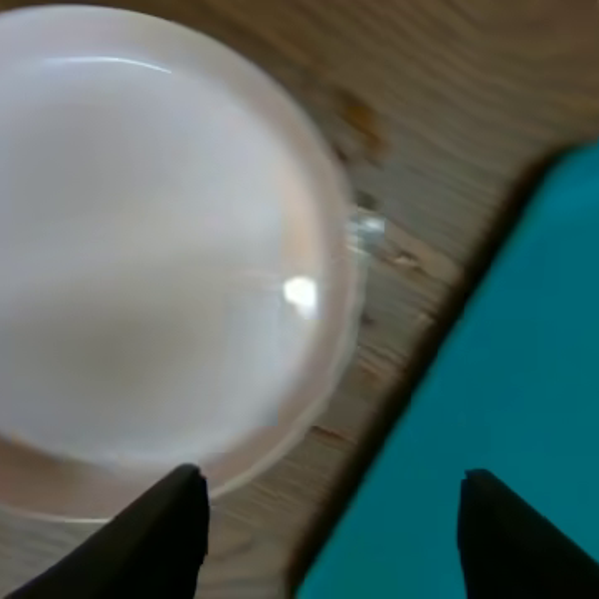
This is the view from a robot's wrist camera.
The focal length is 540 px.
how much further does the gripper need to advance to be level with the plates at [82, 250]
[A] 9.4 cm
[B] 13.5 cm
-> [B] 13.5 cm
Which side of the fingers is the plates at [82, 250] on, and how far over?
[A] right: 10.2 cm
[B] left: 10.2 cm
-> [B] left: 10.2 cm
